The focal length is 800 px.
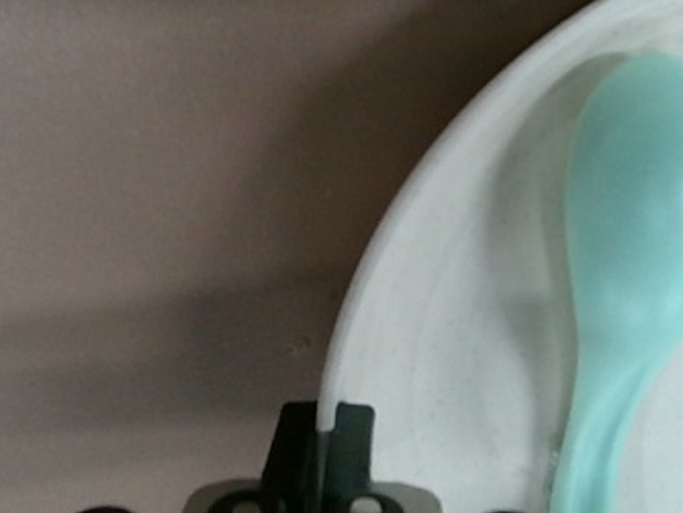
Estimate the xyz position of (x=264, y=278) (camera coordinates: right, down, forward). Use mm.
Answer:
(-16, 4, 170)

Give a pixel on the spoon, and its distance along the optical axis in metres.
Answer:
[643,262], 0.158 metres

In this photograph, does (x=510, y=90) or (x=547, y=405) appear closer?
(x=510, y=90)

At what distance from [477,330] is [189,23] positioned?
0.295ft

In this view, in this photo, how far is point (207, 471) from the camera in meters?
0.185

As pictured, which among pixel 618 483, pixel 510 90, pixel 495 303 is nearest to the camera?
pixel 510 90

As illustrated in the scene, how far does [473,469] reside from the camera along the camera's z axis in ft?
0.621

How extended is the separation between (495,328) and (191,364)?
0.221 ft

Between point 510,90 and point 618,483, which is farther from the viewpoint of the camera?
point 618,483

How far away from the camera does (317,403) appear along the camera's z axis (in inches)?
6.23

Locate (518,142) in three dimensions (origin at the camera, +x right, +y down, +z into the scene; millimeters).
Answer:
(37, -24, 161)

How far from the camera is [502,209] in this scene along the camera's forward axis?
0.167 meters

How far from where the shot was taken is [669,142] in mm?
151

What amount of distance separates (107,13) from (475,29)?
7.1 cm

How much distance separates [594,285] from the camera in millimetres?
165

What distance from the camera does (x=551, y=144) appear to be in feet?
0.533

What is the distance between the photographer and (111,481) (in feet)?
0.596

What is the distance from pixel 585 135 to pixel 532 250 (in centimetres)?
2.9
